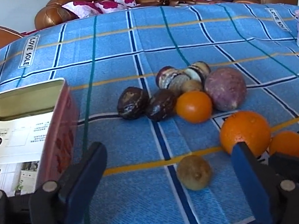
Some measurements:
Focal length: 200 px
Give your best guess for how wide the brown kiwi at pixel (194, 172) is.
Roughly 2.6 cm.
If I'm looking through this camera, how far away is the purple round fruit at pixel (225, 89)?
Somewhere near 20.3 cm.
